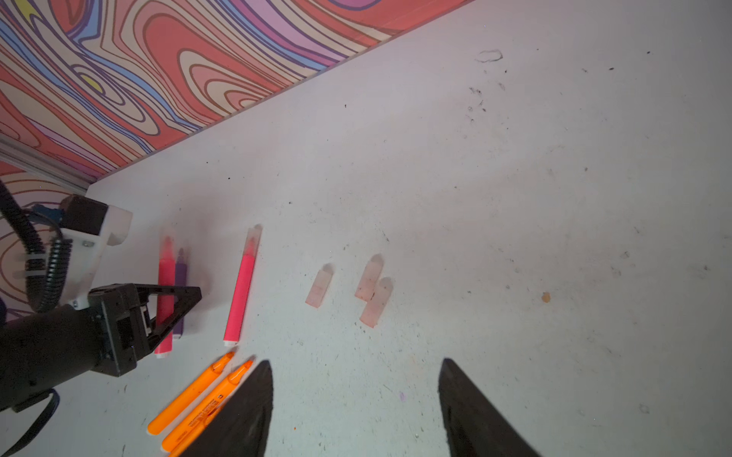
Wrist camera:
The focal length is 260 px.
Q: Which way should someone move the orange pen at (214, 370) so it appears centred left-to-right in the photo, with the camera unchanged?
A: Right
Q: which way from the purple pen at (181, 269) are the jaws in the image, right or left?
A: Right
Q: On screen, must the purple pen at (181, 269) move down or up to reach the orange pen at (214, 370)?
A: Down
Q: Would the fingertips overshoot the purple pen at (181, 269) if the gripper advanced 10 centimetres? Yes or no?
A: No
